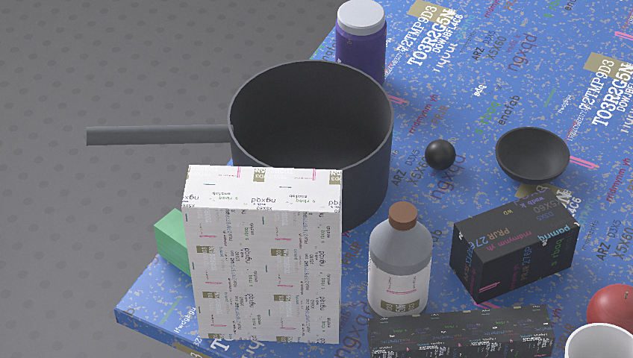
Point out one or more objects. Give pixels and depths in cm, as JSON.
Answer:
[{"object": "pot", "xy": [297, 129], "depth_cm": 153.0}, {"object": "jar", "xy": [362, 37], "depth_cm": 149.7}]

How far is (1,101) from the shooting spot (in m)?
2.467

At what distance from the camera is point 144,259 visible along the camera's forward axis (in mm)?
2168

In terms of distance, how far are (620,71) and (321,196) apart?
639 mm

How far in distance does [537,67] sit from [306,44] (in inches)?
40.77

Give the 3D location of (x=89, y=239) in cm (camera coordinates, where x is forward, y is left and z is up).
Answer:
(220.3, 43.2, -11.6)

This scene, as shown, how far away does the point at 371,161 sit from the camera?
1348 millimetres

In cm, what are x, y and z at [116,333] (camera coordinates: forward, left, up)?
(205.5, 35.5, -27.3)

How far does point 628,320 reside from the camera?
1.247m

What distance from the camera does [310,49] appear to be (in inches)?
101.30

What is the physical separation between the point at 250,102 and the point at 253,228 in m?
0.328

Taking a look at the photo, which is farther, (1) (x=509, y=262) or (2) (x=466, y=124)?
(2) (x=466, y=124)

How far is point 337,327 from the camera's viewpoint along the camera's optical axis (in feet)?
4.187

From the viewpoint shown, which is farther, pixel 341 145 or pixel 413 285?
pixel 341 145

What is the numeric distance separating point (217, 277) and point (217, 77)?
1.335 metres

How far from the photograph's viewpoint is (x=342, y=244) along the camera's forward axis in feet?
4.593

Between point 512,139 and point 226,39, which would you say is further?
point 226,39

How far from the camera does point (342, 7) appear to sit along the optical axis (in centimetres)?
151.2
